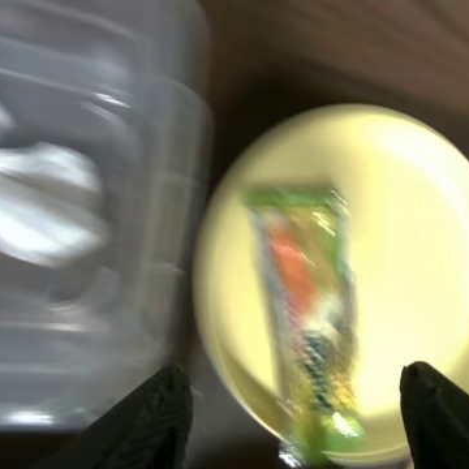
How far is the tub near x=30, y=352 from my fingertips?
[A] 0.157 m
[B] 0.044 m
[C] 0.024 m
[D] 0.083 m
A
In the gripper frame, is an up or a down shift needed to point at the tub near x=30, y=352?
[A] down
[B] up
A
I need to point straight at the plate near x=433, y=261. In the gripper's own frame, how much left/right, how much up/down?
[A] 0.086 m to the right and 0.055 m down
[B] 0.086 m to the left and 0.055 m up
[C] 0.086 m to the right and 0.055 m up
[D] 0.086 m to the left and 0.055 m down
A
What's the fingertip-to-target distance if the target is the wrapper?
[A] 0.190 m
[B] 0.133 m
B
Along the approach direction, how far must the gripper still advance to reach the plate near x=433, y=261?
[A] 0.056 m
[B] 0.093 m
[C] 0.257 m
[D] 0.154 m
D
